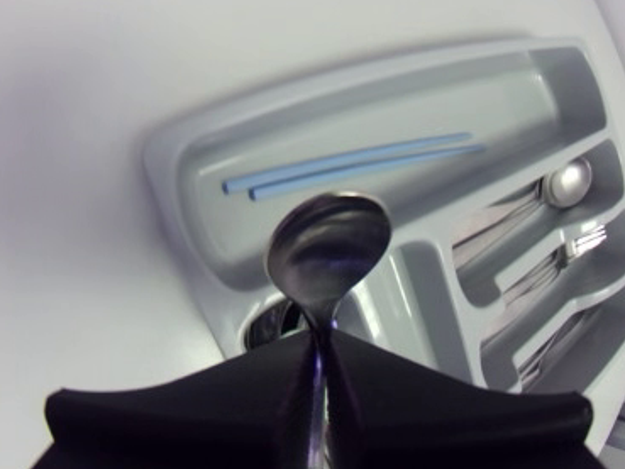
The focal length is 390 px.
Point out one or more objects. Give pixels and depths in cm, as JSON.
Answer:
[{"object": "spoon", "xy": [327, 253], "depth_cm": 9.6}]

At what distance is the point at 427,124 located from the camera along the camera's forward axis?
0.804 feet

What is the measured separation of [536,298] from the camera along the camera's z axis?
0.907 ft

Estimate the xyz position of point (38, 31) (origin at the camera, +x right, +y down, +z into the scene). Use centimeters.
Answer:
(-16.1, -11.8, 15.8)

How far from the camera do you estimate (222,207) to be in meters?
0.197

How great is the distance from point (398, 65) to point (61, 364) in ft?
0.783

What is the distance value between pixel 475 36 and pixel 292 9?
160 millimetres

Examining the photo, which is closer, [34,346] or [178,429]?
[178,429]

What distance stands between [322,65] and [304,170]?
0.231 feet

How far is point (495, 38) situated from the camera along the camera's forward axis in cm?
28.0

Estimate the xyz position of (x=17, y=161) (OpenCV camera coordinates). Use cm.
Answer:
(-15.7, -3.9, 15.9)

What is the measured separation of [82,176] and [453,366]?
0.235m

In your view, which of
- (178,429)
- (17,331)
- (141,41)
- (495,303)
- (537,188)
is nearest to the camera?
(178,429)

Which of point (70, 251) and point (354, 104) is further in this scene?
point (354, 104)

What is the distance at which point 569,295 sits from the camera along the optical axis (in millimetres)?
274

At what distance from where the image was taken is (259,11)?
0.206m

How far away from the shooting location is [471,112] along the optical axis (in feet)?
0.855

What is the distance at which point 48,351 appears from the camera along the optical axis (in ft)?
0.535
